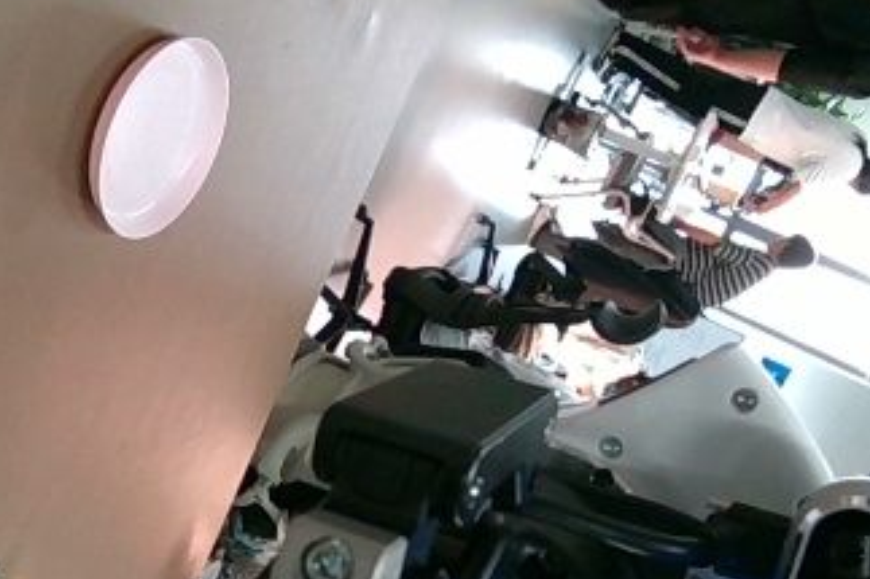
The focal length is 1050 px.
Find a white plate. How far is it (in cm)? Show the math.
Pixel: (165, 111)
Opposite edges: (118, 234), (196, 39)
Span in the image = √((196 - 118)² + (234 - 39)²) = 210 px
Physical span ≈ 18.6 cm
Depth = focal length · physical span / span in the image = 1050 · 18.6 / 210 = 93.0 cm
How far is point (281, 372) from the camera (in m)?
1.564
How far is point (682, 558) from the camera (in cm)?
22.3
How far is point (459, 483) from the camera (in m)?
0.194
